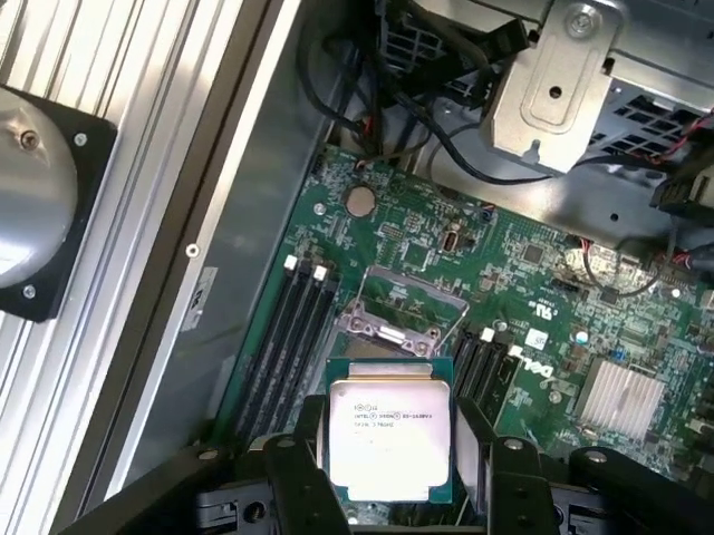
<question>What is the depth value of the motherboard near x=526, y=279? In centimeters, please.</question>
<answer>It's roughly 29.7 cm from the lens.</answer>
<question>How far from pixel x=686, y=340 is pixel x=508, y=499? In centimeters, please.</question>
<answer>About 29.1 cm apart.</answer>
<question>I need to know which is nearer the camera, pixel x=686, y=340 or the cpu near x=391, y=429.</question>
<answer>The cpu near x=391, y=429 is in front.</answer>
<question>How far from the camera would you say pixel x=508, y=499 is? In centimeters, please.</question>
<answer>Close to 7.9 cm.</answer>
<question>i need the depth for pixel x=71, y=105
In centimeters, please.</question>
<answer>The camera is 32.9 cm from pixel x=71, y=105.</answer>
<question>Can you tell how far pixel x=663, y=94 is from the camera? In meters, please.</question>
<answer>Roughly 0.216 m.</answer>
